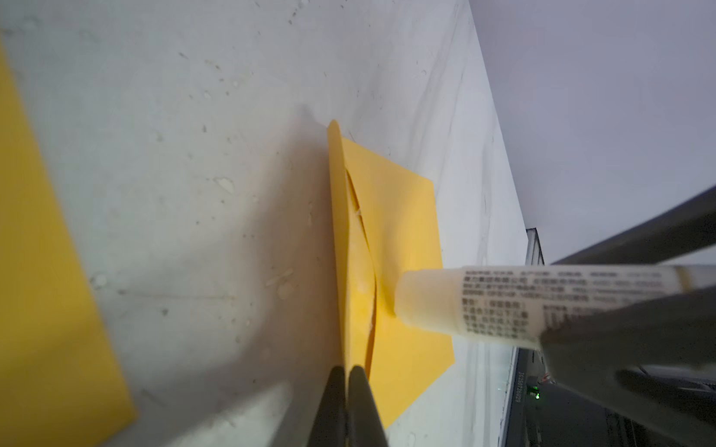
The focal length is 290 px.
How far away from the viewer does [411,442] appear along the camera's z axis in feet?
0.463

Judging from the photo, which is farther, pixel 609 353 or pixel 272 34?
pixel 272 34

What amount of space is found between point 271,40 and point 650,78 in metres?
0.499

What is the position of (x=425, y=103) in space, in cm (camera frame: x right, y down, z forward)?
(4.8, -8.2, 21.2)

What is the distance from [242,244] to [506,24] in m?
0.499

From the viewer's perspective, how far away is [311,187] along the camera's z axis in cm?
10.9

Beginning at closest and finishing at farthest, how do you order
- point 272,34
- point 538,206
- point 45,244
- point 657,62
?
point 45,244
point 272,34
point 657,62
point 538,206

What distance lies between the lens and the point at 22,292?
50 mm

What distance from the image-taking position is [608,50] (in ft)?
1.265

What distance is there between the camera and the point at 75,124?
0.058m

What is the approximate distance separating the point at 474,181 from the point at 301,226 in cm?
22.6

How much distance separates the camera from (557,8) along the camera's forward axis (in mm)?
392

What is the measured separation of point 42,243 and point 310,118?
0.275ft

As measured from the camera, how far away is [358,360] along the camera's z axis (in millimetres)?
107

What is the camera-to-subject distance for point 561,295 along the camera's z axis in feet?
0.278

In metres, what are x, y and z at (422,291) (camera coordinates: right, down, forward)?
(0.025, 0.025, 0.114)

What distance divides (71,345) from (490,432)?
0.839ft

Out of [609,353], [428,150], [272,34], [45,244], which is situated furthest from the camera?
[428,150]

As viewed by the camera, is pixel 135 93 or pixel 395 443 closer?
pixel 135 93

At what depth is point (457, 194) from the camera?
239 millimetres

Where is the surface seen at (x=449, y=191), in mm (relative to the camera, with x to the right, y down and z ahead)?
(70, -23, 225)

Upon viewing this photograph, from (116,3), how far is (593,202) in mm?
587
